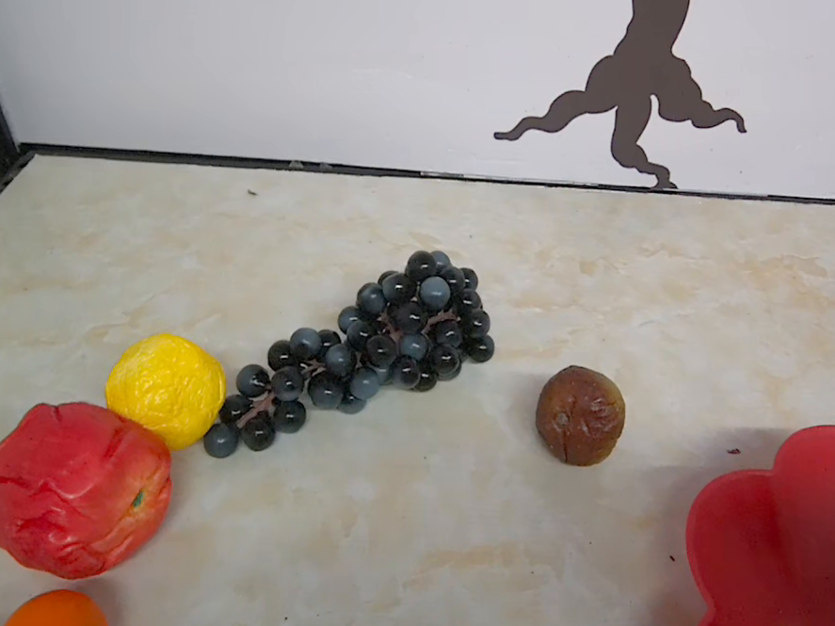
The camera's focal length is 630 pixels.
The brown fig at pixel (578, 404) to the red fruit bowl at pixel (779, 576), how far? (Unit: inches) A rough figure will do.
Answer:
About 5 in.
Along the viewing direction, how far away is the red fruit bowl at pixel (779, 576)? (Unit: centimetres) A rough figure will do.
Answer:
About 31 cm.
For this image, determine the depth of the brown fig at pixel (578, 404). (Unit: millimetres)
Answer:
About 345 mm.
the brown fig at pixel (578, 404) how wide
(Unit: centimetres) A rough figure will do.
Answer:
About 5 cm.
